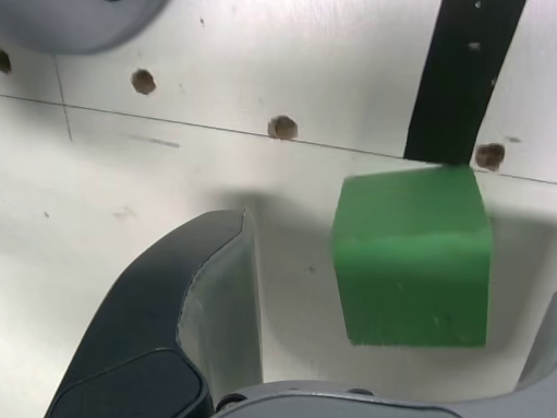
Prompt: Given the location of the green cube seen at (411, 230), what camera-frame translation (left/right, up/down, forward/back) would bring the black strip seen at (476, 20) to it? (in inches)
Response: left by 0.7 in, down by 2.2 in, back by 0.0 in

Prompt: Is the width of the green cube seen at (411, 230) shorter than 3.1 in?
Response: yes

